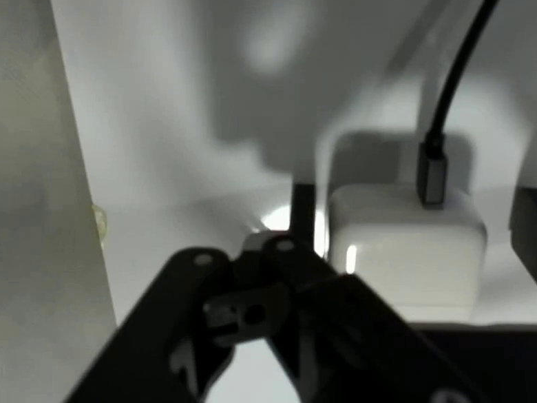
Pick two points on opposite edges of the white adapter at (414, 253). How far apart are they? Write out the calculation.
Real size ≈ 4.2 cm
Opposite edges: (329, 251), (484, 255)
Apparent size = √((484 − 329)² + (255 − 251)²) = 155 px
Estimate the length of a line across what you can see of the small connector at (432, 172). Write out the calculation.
Real size ≈ 1.9 cm
Opposite edges: (432, 140), (432, 208)
Apparent size = 208 − 140 = 68 px
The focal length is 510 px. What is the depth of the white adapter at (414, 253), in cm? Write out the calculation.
Distance = focal length × real size ÷ apparent size = 510 × 4.2 ÷ 155 = 13.8 cm
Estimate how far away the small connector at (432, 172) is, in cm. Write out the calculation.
Distance = focal length × real size ÷ apparent size = 510 × 1.9 ÷ 68 = 14.2 cm
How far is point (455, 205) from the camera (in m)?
0.143
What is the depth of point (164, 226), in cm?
17.3
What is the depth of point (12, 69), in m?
0.154
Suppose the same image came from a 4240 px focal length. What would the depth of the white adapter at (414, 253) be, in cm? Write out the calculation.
Distance = focal length × real size ÷ apparent size = 4240 × 4.2 ÷ 155 = 114.9 cm
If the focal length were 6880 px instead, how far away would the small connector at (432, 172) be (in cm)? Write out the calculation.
Distance = focal length × real size ÷ apparent size = 6880 × 1.9 ÷ 68 = 192.2 cm
